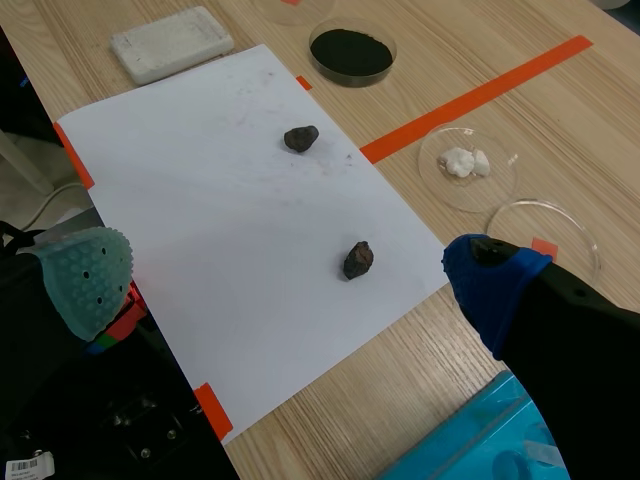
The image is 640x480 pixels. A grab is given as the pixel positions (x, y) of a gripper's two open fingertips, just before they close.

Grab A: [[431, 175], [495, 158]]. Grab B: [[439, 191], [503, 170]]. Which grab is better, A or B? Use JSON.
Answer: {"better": "A", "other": "slips"}

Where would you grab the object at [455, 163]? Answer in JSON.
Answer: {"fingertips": [[432, 172], [494, 160]]}

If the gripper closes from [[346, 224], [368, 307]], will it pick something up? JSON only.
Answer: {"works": true}

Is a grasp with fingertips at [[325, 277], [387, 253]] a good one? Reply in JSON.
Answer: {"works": true}

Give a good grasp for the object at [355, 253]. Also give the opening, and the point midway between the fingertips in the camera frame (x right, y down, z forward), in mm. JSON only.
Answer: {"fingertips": [[332, 254], [383, 274]], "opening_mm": 41, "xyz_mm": [23, 20, 290]}

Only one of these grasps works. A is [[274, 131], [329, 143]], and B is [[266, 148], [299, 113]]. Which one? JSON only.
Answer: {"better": "A", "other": "slips"}

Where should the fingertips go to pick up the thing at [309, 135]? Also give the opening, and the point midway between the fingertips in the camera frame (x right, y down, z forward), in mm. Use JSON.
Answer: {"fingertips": [[298, 165], [304, 122]], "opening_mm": 46, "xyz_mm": [-21, -81, 336]}

